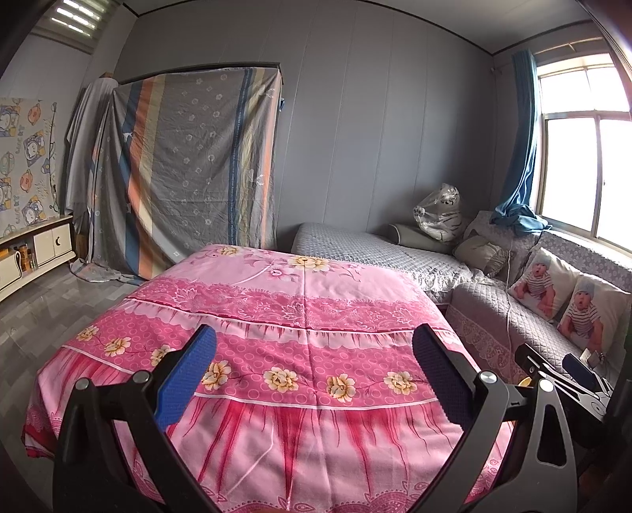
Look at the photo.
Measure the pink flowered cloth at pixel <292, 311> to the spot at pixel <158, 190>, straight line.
1.56 m
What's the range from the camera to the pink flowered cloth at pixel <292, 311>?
0.48 m
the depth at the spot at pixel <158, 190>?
1.43 m
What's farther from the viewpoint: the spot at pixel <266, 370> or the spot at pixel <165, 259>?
The spot at pixel <165, 259>
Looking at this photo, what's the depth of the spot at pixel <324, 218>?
2.12 m
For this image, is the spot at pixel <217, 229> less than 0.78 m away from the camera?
No
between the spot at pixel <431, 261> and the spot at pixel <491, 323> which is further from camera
The spot at pixel <431, 261>
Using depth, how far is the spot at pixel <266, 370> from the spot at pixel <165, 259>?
1.64 m
